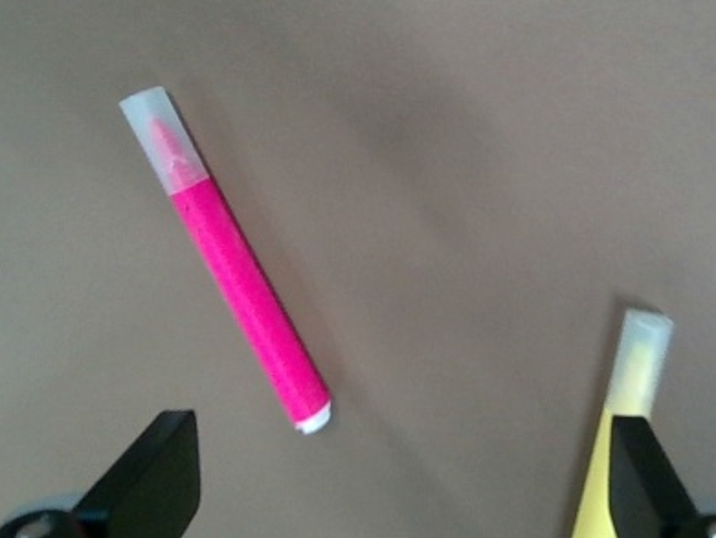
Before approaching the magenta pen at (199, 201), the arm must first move 3.0 inches to the left and 1.6 inches up.
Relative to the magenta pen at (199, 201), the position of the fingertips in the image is lower.
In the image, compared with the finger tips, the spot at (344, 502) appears lower.
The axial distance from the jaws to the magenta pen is 3.3 inches.
